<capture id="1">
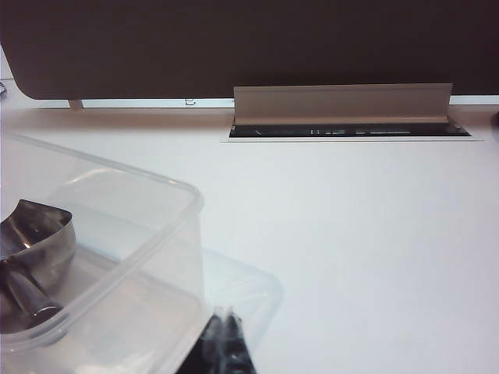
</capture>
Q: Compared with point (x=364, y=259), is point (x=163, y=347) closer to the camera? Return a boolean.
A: True
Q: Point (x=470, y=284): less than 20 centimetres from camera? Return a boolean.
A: False
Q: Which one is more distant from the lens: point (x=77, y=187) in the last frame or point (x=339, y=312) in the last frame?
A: It's point (x=77, y=187) in the last frame.
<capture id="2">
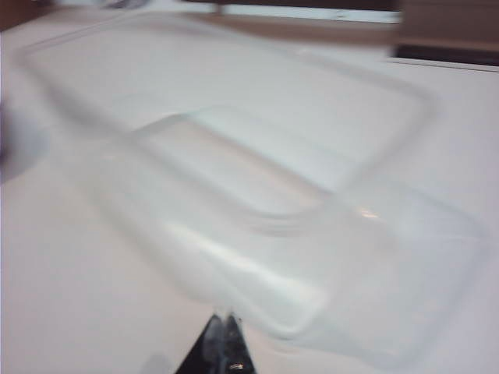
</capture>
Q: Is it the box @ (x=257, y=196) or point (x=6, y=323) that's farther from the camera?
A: The box @ (x=257, y=196) is further.
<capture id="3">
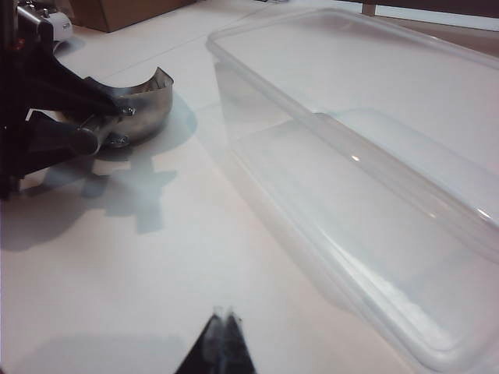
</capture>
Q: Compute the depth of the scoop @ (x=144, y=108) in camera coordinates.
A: Close to 33.7 centimetres.
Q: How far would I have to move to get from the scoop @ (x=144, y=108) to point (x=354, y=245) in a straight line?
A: I'd say 22.6 centimetres.
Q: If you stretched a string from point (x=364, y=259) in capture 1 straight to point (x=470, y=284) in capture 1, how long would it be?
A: Approximately 8.2 centimetres.
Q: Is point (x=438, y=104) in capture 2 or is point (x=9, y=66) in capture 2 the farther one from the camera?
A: The more distant is point (x=9, y=66) in capture 2.
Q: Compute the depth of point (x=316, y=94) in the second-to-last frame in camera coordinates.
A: 41.3 centimetres or so.
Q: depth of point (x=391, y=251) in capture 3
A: It's 24.3 centimetres away.
